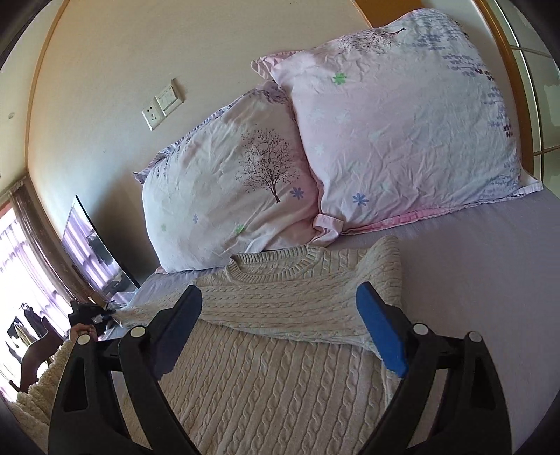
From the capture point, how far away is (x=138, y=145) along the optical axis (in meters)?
0.603

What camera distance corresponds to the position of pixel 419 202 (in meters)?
0.291

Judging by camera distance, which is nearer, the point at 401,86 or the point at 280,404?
the point at 280,404

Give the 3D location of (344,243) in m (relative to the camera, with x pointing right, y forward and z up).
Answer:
(0.114, 0.366, -0.027)

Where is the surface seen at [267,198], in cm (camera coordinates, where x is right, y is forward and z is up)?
(-2.2, 40.5, 5.4)

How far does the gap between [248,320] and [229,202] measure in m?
0.229

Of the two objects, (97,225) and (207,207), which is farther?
(97,225)

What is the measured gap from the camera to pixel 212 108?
1.561ft

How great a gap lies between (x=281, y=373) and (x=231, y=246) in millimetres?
295

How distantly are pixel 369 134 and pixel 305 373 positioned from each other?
32.0 cm

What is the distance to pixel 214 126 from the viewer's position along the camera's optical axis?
0.394 metres

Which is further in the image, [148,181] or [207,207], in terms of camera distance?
[148,181]

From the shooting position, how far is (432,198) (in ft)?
0.909

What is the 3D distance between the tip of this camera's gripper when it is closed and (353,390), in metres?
0.140

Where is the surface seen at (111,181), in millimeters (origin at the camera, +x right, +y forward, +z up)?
(-757, 741, 207)

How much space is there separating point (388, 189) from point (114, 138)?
926mm

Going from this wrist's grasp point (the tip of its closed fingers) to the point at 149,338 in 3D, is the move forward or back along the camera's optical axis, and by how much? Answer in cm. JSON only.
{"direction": "back", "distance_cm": 6.6}

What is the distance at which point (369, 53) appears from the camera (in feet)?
0.777

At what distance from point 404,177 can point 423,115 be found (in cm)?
10.0

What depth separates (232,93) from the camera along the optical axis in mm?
445

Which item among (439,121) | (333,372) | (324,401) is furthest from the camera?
(439,121)

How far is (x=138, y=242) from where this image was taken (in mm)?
892

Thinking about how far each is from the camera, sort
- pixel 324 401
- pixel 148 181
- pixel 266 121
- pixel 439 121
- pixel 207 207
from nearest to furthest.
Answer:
pixel 324 401 → pixel 439 121 → pixel 266 121 → pixel 207 207 → pixel 148 181

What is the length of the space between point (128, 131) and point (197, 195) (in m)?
0.488

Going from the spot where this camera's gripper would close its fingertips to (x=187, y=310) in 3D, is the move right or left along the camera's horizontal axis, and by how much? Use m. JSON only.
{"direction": "left", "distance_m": 0.044}

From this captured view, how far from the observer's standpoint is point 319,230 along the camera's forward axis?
40.8 cm

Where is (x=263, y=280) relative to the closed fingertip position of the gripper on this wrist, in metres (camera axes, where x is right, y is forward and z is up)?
(-0.029, 0.249, -0.057)
